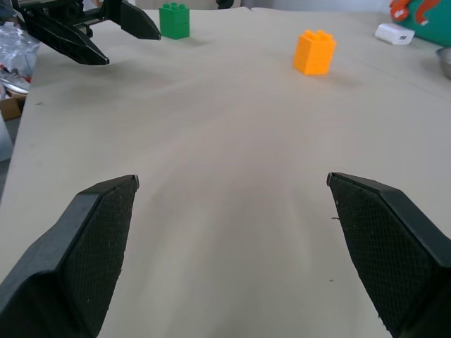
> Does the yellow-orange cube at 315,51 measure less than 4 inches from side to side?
yes
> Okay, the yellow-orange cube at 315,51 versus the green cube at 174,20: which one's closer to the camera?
the yellow-orange cube
